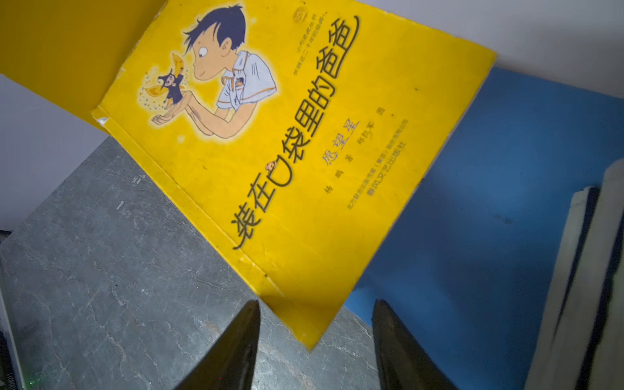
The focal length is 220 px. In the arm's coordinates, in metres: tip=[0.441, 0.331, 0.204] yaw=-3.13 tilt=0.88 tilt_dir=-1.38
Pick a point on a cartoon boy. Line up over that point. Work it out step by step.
Cartoon boy: pixel (215, 39)
Going straight down, the gripper lands at: (315, 314)
Gap right in the picture ≈ -0.059 m
Gap up in the picture ≈ 0.144 m
Picture right, in the arm's axes = (cos(yaw), sin(yaw)) = (cos(-3.13), sin(-3.13)) = (-1.000, -0.012)
Picture up, in the arm's axes = (-sin(yaw), cos(yaw)) = (0.012, -1.000)
Move = gap right × picture right + gap up × picture up = -0.059 × (-1.000, -0.012) + 0.144 × (0.012, -1.000) = (0.061, -0.143) m
New position = tip + move = (0.441, 0.331) + (0.061, -0.143) = (0.502, 0.188) m
Distance to move = √(0.061² + (-0.143)²) = 0.155 m
Lined up to begin with (within 0.02 m)? 0.155 ≥ 0.02, so no
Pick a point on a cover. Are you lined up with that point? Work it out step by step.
Cover: pixel (287, 111)
Going straight down, the gripper lands at: (315, 314)
Gap right in the picture ≈ -0.011 m
Gap up in the picture ≈ 0.087 m
Picture right, in the arm's axes = (cos(yaw), sin(yaw)) = (cos(-3.13), sin(-3.13)) = (-1.000, -0.012)
Picture up, in the arm's axes = (-sin(yaw), cos(yaw)) = (0.012, -1.000)
Move = gap right × picture right + gap up × picture up = -0.011 × (-1.000, -0.012) + 0.087 × (0.012, -1.000) = (0.012, -0.087) m
New position = tip + move = (0.441, 0.331) + (0.012, -0.087) = (0.453, 0.244) m
Distance to move = √(0.012² + (-0.087)²) = 0.088 m
Lined up (within 0.02 m)? 0.088 ≥ 0.02, so no
